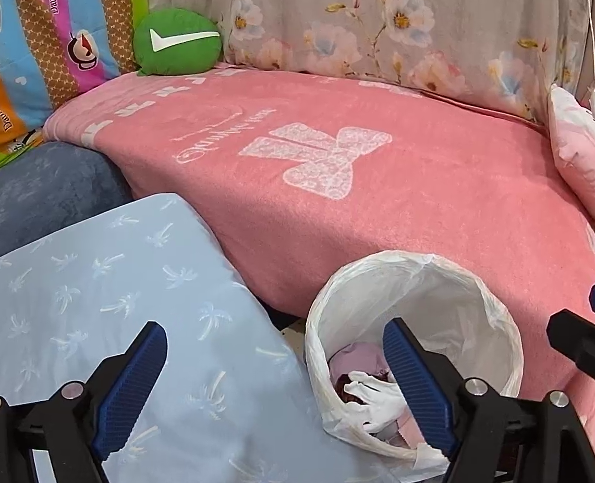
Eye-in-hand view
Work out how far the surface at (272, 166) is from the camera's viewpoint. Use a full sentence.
The z-distance from the camera to the surface at (272, 166) is 50.5 cm.
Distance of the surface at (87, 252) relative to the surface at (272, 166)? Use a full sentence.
The direct distance between the surface at (272, 166) and the surface at (87, 252) works out to 32.5 cm.
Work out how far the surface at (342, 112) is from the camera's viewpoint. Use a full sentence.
In this image, the depth of the surface at (342, 112) is roughly 70.2 cm.
